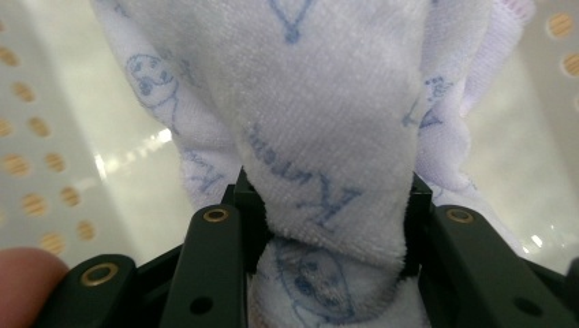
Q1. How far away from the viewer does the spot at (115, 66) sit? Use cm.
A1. 13.4 cm

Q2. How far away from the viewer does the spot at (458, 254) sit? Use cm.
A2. 6.1 cm

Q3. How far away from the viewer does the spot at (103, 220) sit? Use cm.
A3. 13.3 cm

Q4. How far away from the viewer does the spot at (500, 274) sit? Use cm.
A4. 5.5 cm

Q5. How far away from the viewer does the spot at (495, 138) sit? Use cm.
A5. 12.7 cm

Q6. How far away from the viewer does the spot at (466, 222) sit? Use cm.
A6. 7.2 cm

